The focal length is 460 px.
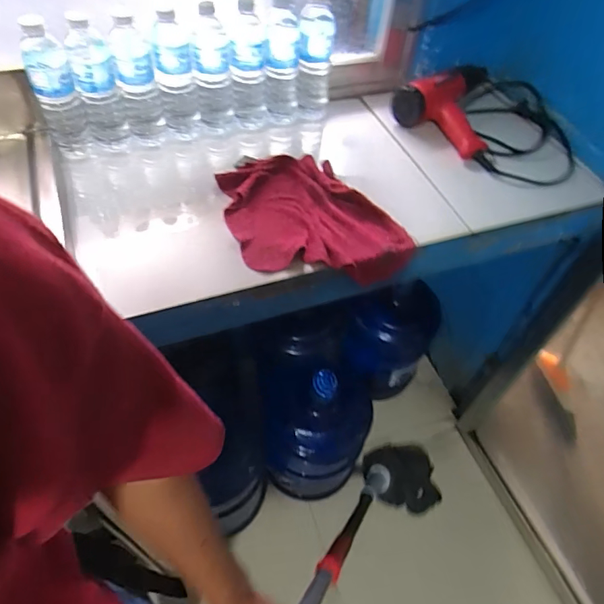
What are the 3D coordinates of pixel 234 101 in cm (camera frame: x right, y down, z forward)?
(-11.9, -35.4, 81.8)

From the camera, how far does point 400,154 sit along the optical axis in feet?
2.675

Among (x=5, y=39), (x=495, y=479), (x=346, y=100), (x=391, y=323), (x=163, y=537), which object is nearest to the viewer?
(x=163, y=537)

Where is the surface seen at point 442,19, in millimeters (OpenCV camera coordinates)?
(250, -503, 825)

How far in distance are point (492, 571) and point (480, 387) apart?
0.514 m

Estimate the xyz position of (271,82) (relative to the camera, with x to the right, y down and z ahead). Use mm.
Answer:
(-53, -381, 806)

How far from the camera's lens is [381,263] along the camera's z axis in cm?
68.7

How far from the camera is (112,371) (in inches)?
7.17

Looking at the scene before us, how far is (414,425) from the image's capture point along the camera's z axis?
143.7cm

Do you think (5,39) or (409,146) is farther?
(409,146)

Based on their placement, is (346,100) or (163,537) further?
(346,100)

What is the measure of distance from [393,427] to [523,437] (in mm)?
373

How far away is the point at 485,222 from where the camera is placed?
721mm

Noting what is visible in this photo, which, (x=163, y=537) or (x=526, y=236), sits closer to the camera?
(x=163, y=537)

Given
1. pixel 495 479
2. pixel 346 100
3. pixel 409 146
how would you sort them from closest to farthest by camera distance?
pixel 409 146, pixel 346 100, pixel 495 479

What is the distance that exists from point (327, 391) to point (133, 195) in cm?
54.0

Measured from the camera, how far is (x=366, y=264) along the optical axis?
672 mm

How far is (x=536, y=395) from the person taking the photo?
1.278 m

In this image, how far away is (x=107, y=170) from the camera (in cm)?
82.9

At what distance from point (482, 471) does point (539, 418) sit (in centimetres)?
21.4

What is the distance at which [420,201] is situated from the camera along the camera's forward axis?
75.5cm

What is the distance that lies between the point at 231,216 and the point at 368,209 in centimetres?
21.1

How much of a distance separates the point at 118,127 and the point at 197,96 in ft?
0.473
